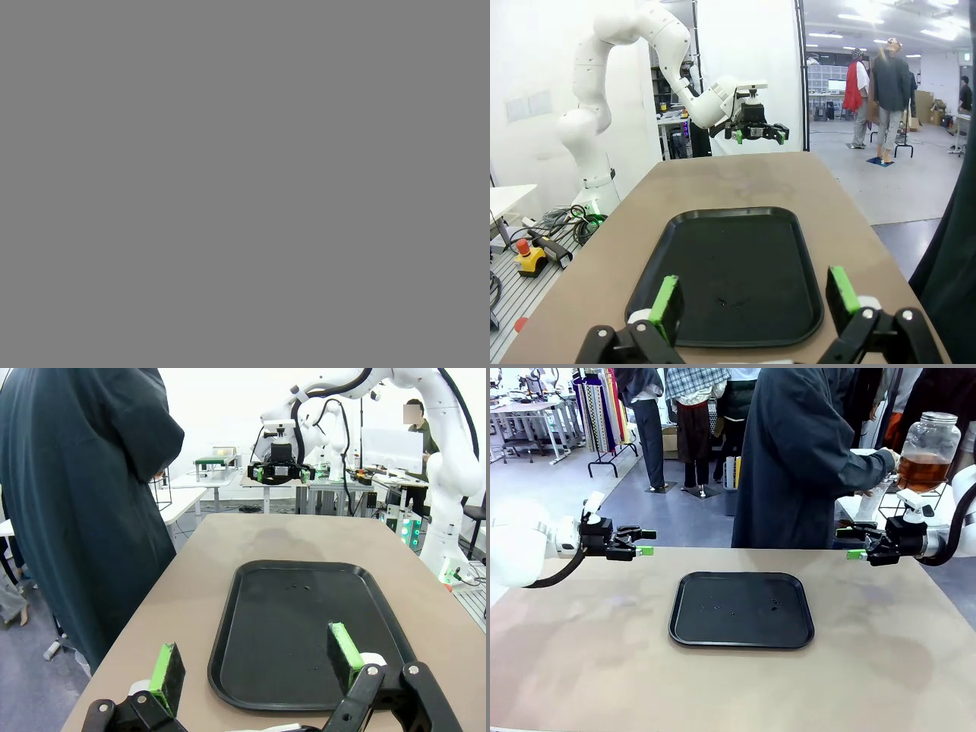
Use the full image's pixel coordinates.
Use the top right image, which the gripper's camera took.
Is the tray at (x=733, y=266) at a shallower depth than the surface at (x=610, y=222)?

Yes

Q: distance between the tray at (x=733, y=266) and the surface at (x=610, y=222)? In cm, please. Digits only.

34.1

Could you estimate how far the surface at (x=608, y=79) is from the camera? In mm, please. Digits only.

1644

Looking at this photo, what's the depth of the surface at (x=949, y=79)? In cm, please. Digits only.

470.7

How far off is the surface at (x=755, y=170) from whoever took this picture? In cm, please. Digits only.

84.0

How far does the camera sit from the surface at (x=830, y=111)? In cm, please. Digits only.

604.9

